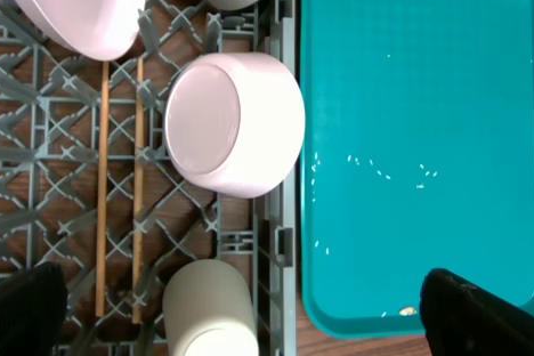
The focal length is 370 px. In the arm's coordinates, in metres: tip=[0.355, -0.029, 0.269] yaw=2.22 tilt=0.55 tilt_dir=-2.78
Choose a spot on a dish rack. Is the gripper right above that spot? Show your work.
Dish rack: pixel (278, 219)
Going straight down, the gripper lands at: (197, 204)
Offset right in the image ≈ 0.059 m
Offset up in the image ≈ -0.006 m
Image right, in the arm's axes = (cos(yaw), sin(yaw)) = (cos(2.22), sin(2.22)) = (-0.605, 0.797)
Image up, in the arm's axes = (-sin(yaw), cos(yaw)) = (-0.797, -0.605)
Move = offset right · image right + offset up · image up = 0.059 · (-0.605, 0.797) + (-0.006) · (-0.797, -0.605) = (-0.031, 0.051) m
Goal = tip + move = (0.355, -0.029) + (-0.031, 0.051) = (0.324, 0.022) m
Distance to move = √((-0.031)² + 0.051²) = 0.060 m
Lined up (within 0.02 m)? 0.060 ≥ 0.02, so no
